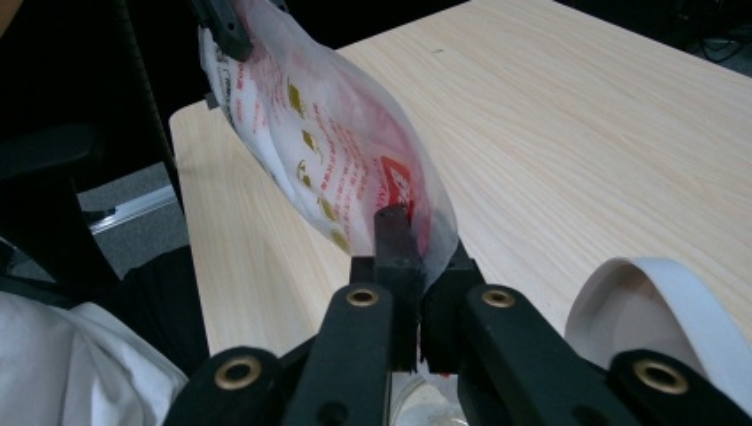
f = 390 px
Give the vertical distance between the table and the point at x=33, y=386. roughly 2.9 cm
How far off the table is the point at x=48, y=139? roughly 6.1 cm
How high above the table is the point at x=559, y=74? roughly 0.0 cm
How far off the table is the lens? roughly 27.6 cm
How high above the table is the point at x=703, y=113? roughly 0.0 cm
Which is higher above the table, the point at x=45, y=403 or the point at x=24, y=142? the point at x=24, y=142
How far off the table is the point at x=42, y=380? roughly 2.4 cm
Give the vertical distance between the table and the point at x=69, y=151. roughly 5.7 cm
